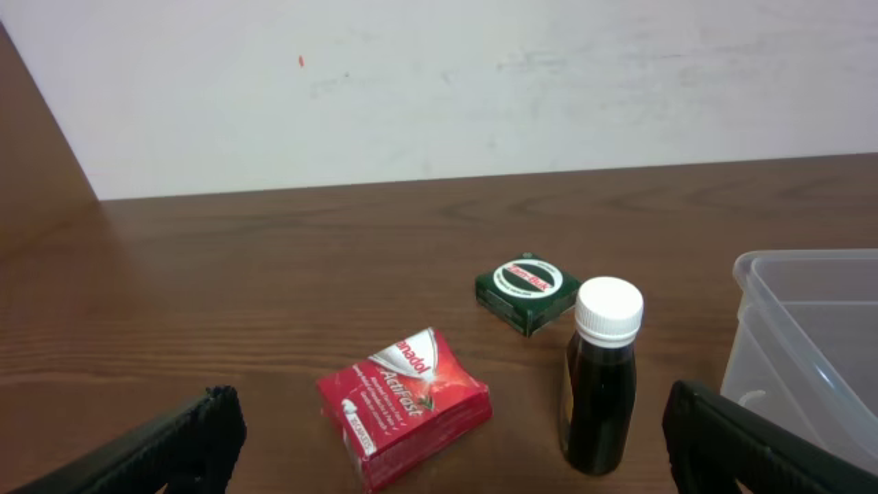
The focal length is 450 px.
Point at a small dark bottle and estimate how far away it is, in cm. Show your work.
Position in the image: (598, 384)
Edges: (564, 372), (635, 379)
Apparent size = √((635 - 564)² + (379 - 372)²) = 71 px
Actual size ≈ 3.4 cm
Distance from the camera = focal length × actual size / apparent size = 450 × 3.4 / 71 = 21.5 cm
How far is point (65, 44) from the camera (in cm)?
56.8
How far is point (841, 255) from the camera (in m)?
0.251
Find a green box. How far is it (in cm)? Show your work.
Position in the image: (526, 290)
Edges: (496, 268), (559, 313)
Apparent size = √((559 - 496)² + (313 - 268)²) = 77 px
Actual size ≈ 6.4 cm
Distance from the camera = focal length × actual size / apparent size = 450 × 6.4 / 77 = 37.4 cm
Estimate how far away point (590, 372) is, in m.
0.216
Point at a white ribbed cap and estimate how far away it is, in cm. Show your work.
Position in the image: (608, 299)
Edges: (609, 277), (609, 347)
Apparent size = 347 - 277 = 70 px
Actual size ≈ 3.4 cm
Distance from the camera = focal length × actual size / apparent size = 450 × 3.4 / 70 = 21.9 cm
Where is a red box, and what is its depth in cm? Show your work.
Position in the image: (404, 400)
Edges: (343, 436), (466, 372)
Apparent size = √((466 - 343)² + (436 - 372)²) = 139 px
Actual size ≈ 8.1 cm
Distance from the camera = focal length × actual size / apparent size = 450 × 8.1 / 139 = 26.2 cm
